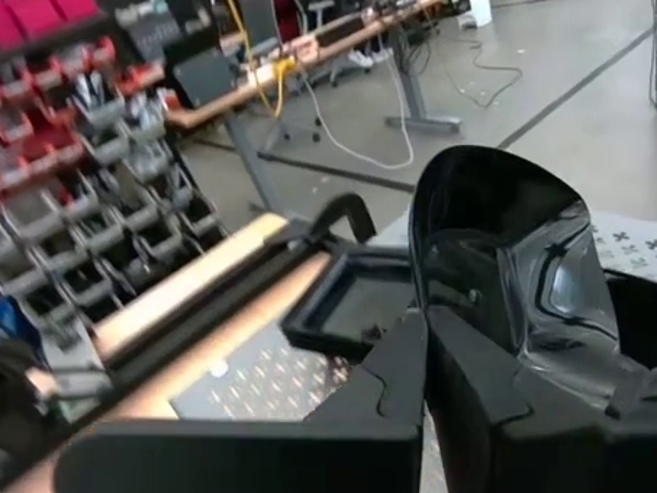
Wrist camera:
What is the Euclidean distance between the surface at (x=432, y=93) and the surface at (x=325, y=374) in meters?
3.50 m.

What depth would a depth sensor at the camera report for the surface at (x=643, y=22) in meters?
3.12 m.

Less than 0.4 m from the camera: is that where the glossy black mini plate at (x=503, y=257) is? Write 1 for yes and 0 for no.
1

